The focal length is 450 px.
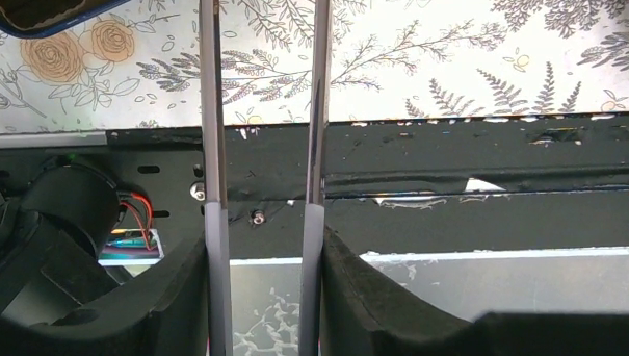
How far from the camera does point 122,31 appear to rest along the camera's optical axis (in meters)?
0.261

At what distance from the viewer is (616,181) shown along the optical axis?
0.348m

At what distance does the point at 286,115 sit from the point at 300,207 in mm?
77

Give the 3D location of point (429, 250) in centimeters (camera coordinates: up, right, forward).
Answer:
(-5.9, 9.3, 37.4)

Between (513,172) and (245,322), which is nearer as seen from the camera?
(513,172)

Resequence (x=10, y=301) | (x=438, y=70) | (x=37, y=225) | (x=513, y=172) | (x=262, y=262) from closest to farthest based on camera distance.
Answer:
(x=10, y=301)
(x=37, y=225)
(x=438, y=70)
(x=513, y=172)
(x=262, y=262)

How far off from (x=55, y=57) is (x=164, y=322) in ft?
0.826

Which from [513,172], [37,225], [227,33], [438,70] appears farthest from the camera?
[513,172]

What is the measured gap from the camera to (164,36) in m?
0.265

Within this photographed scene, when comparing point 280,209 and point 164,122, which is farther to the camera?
point 280,209

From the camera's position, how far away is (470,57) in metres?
0.287

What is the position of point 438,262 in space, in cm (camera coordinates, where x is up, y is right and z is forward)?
(-7.1, 10.2, 38.3)

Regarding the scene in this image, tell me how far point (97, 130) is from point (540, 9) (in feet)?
0.955

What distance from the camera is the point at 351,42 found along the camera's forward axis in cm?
27.6

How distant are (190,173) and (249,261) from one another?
3.87 inches

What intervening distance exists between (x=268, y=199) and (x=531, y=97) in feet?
0.630

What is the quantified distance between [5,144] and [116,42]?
11.9 cm

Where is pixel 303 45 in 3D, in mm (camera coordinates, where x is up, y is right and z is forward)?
(81, -8, 275)

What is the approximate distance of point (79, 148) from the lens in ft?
0.990

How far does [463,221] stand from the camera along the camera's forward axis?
1.177 ft

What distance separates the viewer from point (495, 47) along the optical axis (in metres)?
0.284

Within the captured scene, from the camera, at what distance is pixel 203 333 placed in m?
0.123

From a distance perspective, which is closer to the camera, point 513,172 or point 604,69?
point 604,69
